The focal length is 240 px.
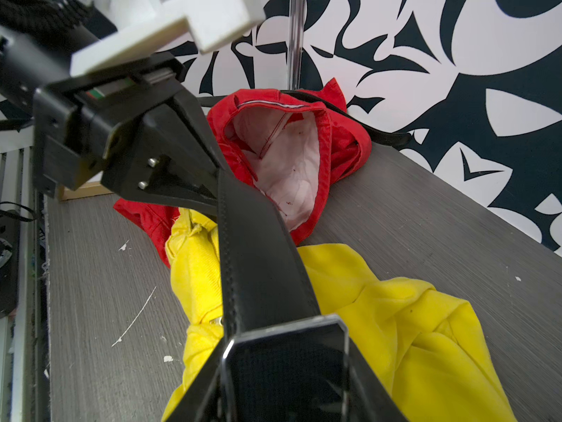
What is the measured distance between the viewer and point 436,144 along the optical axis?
509mm

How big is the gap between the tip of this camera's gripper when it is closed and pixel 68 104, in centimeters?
13.6

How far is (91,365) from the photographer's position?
283 millimetres

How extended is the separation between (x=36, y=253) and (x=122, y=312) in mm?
192

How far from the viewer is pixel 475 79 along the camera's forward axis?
1.370 ft

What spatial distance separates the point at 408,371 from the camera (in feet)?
0.705

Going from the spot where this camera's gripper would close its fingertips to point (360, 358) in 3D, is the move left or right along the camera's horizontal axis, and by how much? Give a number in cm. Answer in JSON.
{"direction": "right", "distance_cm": 2.2}

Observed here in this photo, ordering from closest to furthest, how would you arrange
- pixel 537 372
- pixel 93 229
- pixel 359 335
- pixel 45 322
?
pixel 359 335, pixel 537 372, pixel 45 322, pixel 93 229

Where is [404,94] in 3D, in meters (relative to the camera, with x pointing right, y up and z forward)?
(0.286, 0.250, 0.534)

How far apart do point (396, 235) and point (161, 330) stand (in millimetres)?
381

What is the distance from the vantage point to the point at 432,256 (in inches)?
14.85

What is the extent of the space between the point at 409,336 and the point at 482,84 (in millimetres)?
443

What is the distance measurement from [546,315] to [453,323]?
0.200 meters

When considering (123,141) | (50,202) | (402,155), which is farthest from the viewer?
(402,155)

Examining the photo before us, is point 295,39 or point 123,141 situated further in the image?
point 295,39

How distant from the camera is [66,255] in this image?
14.89 inches

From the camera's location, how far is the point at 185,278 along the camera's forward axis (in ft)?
0.617

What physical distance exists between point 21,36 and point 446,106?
1.947 ft

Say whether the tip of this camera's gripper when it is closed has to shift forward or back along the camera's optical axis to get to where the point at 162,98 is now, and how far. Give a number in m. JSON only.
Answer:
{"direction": "forward", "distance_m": 0.048}

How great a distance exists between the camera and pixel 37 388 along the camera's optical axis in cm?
27.2

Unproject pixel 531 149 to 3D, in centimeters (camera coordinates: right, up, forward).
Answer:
(42.3, 9.6, 38.3)

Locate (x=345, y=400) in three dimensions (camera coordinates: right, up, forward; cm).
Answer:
(1.9, -5.0, 6.6)

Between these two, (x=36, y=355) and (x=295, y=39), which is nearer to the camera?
(x=36, y=355)

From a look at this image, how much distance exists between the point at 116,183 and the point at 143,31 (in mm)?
88

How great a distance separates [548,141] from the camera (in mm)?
363

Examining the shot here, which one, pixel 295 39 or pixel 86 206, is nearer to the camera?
pixel 86 206

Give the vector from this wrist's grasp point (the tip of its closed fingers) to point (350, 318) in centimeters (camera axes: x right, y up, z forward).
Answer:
(6.2, -4.3, 12.4)
